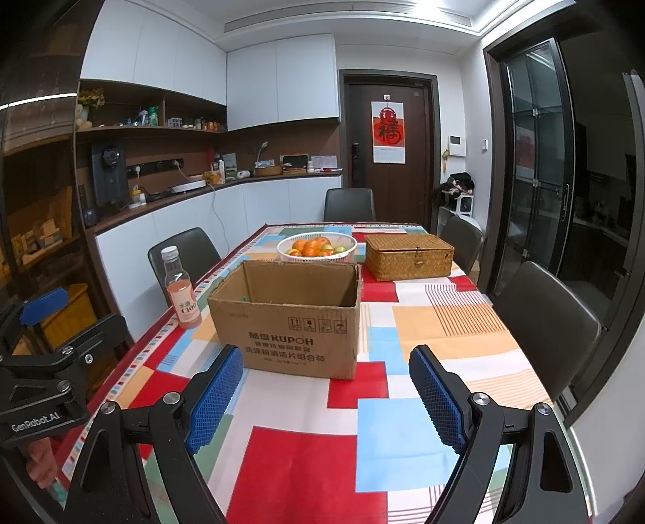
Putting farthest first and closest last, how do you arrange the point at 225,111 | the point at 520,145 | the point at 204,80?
the point at 225,111, the point at 204,80, the point at 520,145

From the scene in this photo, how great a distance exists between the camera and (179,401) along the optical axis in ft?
0.235

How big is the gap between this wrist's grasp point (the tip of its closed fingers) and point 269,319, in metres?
0.232

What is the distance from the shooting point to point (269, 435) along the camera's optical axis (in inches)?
11.61

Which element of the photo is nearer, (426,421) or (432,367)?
(432,367)

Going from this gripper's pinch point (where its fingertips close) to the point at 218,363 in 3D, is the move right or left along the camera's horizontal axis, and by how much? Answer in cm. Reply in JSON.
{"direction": "left", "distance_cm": 4.9}

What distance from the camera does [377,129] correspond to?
216.7 cm

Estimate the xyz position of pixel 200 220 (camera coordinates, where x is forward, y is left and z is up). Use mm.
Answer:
(1476, 839, 383)

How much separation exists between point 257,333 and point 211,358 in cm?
15.9

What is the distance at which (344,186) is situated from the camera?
220.5cm

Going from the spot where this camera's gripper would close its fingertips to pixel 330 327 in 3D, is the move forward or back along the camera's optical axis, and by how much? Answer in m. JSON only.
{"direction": "forward", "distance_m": 0.206}

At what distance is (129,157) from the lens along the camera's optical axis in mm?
1114

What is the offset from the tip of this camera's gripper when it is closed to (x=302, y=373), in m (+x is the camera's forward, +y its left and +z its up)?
(0.266, 0.041, -0.124)

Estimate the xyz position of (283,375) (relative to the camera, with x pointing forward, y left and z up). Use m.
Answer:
(0.404, 0.074, -0.169)

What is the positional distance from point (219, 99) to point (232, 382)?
7.778ft

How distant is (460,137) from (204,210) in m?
2.386

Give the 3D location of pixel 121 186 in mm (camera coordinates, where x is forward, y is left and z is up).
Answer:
(1052, 1242, 558)

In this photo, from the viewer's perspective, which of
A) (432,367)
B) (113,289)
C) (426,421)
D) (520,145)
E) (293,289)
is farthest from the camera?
(520,145)

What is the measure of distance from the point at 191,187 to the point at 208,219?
0.268 metres

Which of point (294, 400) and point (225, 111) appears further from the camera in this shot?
point (225, 111)

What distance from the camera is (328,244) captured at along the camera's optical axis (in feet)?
2.893

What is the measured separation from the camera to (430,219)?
2.391m

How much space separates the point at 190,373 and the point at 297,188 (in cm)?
193.0

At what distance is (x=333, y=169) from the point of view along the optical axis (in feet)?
7.017

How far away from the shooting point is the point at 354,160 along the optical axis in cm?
233.4

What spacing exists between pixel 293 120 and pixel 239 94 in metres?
0.599

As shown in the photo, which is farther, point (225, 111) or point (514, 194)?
point (225, 111)
